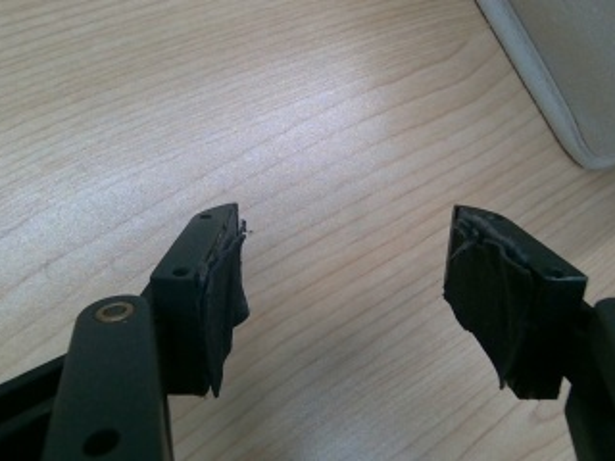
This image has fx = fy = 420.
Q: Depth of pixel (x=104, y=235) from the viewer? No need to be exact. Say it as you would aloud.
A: five inches
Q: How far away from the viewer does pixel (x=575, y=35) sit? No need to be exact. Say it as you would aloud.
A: five inches
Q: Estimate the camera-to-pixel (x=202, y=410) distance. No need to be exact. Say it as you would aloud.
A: five inches
